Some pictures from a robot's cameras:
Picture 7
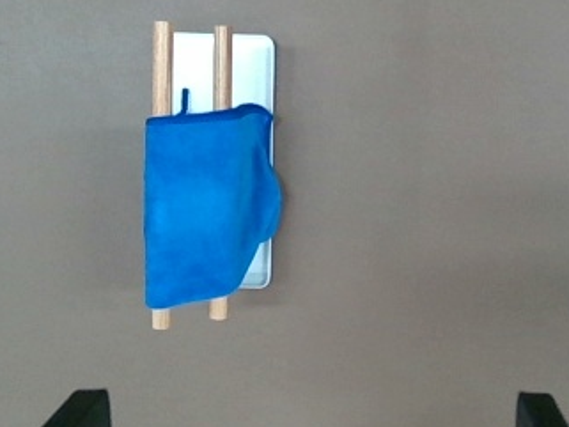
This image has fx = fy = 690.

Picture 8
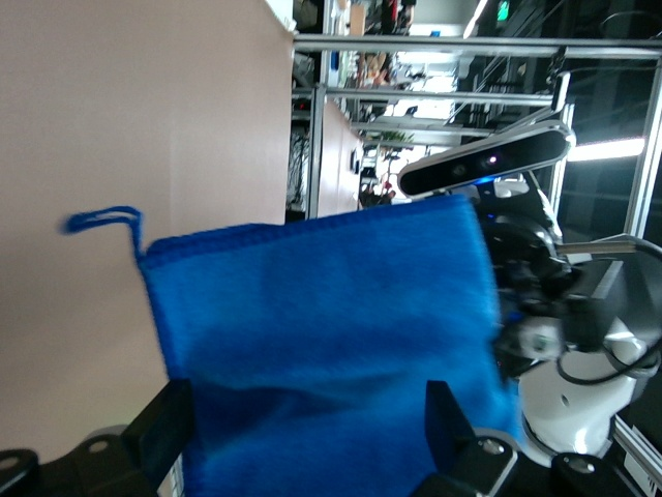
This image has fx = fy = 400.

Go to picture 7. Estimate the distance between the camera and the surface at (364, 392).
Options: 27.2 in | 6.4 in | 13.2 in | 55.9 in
27.2 in
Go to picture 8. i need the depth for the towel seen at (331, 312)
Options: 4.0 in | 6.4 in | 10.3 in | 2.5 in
6.4 in
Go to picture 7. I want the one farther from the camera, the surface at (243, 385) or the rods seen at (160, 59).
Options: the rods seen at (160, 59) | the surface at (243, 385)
the surface at (243, 385)
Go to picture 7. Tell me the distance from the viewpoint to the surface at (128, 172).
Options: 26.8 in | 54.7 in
26.8 in
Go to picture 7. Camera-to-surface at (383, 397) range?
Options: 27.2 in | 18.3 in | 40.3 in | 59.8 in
27.2 in
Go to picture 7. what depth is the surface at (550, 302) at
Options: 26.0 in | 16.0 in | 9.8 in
26.0 in
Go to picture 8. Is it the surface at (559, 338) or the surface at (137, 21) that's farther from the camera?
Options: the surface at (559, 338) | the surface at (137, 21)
the surface at (137, 21)
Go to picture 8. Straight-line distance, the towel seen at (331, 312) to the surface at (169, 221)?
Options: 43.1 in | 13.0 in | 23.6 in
23.6 in
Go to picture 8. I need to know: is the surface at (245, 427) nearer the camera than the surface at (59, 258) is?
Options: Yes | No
Yes
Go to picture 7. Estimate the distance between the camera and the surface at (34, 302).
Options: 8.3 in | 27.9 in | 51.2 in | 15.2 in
27.9 in
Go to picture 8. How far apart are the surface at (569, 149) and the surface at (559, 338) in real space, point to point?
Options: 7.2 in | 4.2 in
4.2 in
